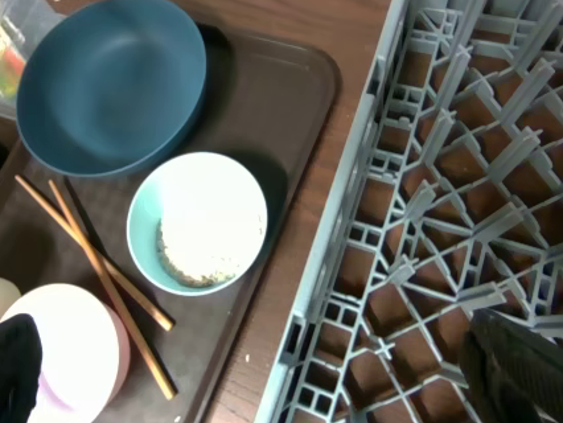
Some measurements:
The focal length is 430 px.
Should the camera pan right to bring the dark-blue bowl near (111, 86) to the centre of the shot?
no
For a narrow frame that holds only half the photo, right or left, which half should go in so the dark-blue bowl near (111, 86) is excluded?
right
